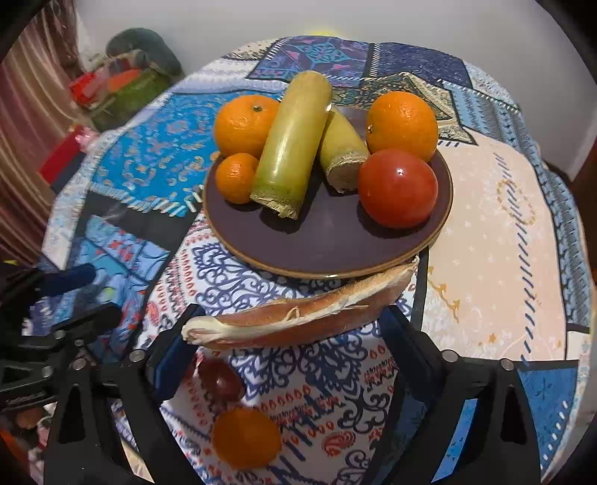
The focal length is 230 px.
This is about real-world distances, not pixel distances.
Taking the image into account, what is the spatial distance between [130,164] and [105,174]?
4.8cm

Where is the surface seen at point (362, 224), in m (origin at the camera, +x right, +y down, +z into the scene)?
(0.046, -0.015, 0.145)

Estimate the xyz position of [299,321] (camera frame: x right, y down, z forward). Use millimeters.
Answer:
(3, 28, 84)

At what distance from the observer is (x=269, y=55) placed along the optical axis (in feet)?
1.099

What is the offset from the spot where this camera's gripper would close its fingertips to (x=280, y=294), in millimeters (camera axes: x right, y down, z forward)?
(-8, -9, 6)

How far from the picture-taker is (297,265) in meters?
0.124

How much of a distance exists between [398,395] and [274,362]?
2.78 inches

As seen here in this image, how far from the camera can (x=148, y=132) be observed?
23.9cm

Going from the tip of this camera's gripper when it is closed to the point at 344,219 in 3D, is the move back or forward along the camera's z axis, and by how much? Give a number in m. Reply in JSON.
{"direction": "forward", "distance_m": 0.021}

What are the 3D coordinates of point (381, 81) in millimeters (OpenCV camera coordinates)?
(142, -260, 274)

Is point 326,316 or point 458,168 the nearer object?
point 326,316

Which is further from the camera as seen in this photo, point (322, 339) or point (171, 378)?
point (322, 339)

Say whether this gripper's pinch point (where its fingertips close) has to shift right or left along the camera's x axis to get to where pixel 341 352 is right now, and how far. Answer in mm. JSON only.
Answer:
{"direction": "right", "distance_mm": 25}

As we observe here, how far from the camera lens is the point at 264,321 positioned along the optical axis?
0.273ft

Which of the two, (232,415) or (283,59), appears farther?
(283,59)

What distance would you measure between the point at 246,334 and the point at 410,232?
0.107m

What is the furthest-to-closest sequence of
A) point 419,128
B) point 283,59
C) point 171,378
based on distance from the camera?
point 283,59 > point 419,128 > point 171,378

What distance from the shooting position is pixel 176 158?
0.220m

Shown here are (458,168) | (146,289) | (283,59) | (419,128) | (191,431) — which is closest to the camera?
(191,431)

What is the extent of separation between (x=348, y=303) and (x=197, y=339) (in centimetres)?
6.0

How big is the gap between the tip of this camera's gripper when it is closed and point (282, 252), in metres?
0.035

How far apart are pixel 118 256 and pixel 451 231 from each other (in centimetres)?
27.5

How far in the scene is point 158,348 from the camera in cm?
6.9

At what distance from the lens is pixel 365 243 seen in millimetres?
135

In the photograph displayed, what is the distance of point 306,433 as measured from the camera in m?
0.090

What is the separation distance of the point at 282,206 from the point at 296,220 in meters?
0.026

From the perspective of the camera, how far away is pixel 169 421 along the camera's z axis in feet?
0.313
